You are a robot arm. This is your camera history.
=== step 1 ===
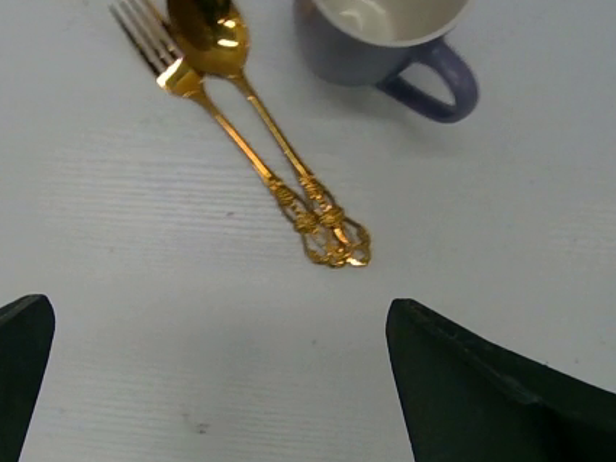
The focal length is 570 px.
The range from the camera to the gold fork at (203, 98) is 33.9 centimeters.
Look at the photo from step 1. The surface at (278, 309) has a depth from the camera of 34.0 centimeters.
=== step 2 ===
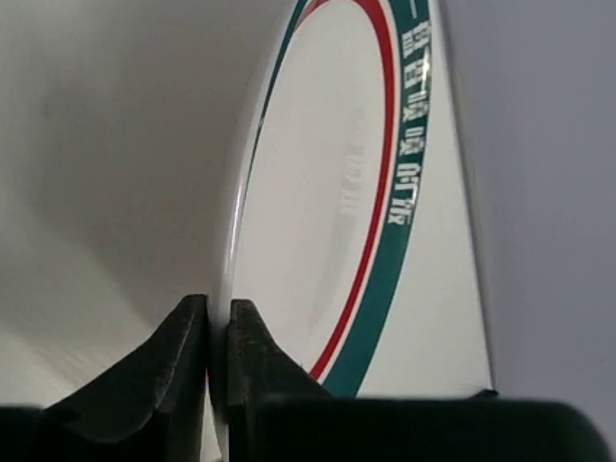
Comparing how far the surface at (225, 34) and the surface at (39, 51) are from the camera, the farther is the surface at (225, 34).
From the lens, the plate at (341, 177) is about 22.6 centimeters away.
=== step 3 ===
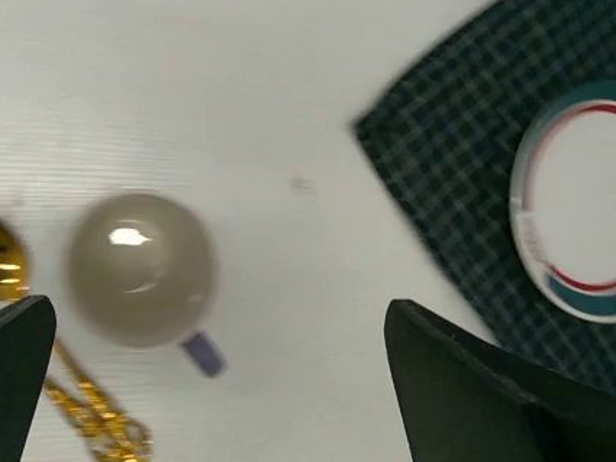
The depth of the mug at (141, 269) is 29.6 centimeters.
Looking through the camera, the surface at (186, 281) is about 30.4 centimeters away.
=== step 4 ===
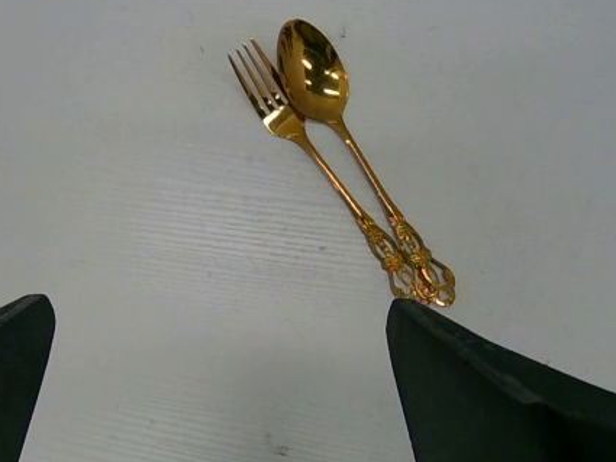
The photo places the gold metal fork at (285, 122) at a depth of 37.5 centimeters.
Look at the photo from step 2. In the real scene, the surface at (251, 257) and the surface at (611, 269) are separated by 45.7 centimeters, point to point.
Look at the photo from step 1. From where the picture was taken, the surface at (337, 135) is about 35.1 centimeters away.
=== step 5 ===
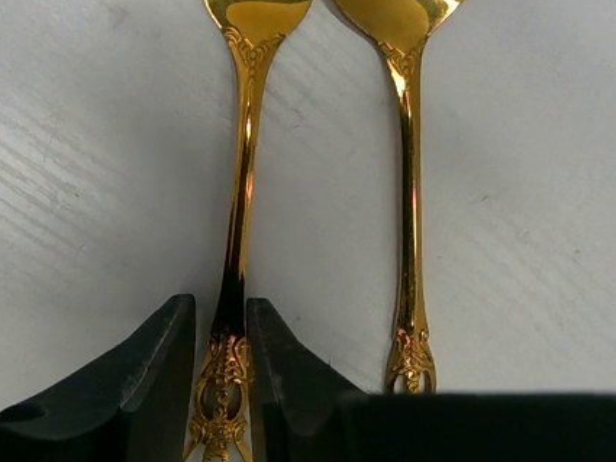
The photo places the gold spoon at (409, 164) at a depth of 14.7 centimeters.
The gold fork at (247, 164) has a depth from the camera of 13.7 centimeters.
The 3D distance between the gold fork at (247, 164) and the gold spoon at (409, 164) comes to 4.1 centimeters.
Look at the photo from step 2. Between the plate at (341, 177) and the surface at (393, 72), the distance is 5.2 centimeters.
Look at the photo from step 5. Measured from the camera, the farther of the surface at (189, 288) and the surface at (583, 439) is the surface at (189, 288).
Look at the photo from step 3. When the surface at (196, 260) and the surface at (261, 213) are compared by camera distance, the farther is the surface at (261, 213).
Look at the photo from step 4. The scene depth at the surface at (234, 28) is 38.5 centimeters.
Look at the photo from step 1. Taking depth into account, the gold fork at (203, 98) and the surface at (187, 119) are 1.6 centimeters apart.
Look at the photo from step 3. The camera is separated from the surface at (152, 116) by 37.2 centimeters.
